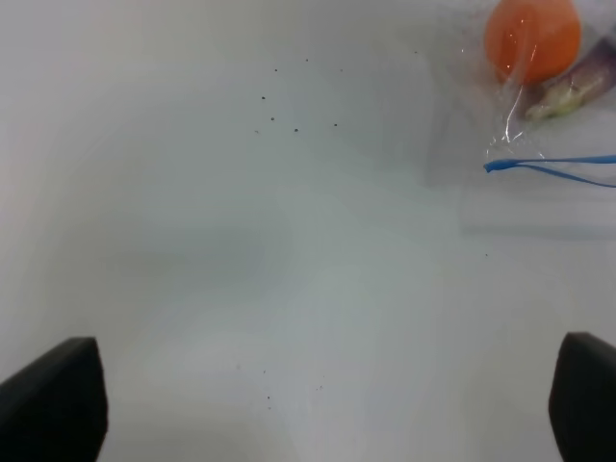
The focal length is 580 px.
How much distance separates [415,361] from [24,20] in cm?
35.1

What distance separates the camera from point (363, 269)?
357mm

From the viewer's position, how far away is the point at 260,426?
337mm

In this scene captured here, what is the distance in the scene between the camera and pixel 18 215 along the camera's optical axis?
378 mm

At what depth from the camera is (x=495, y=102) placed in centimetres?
37.9

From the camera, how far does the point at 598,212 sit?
0.359 metres

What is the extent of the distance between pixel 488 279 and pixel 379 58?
0.161 meters

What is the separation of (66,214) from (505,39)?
0.297 m

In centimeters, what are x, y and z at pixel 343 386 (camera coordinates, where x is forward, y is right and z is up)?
(34.1, 2.1, -9.2)

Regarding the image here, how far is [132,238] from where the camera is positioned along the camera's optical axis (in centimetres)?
36.9

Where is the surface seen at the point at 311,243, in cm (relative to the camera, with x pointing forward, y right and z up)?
(36.3, 0.3, -1.0)

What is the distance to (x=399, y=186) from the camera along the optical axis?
369mm

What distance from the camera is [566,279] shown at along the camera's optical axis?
350 millimetres

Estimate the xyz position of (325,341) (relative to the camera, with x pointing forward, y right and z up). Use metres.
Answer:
(0.347, 0.011, -0.067)

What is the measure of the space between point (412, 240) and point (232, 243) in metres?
0.112

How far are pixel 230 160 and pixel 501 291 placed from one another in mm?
187

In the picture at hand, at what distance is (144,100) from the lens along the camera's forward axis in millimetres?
393
